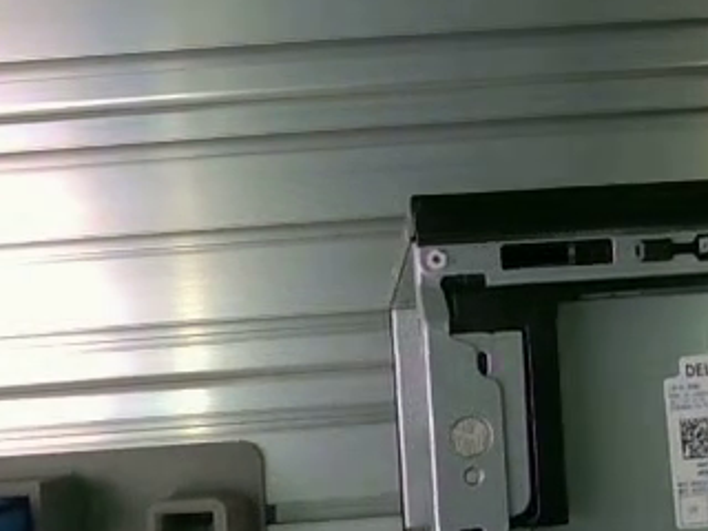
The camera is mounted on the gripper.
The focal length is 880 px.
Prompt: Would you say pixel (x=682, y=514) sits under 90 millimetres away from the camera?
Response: Nope

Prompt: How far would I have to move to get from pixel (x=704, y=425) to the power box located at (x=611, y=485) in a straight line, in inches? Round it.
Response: Roughly 1 inch.

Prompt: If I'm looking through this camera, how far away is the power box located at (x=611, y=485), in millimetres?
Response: That's 210 millimetres.

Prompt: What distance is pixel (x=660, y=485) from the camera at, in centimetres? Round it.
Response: Its depth is about 21 centimetres.

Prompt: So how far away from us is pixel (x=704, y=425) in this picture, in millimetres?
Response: Somewhere near 212 millimetres.

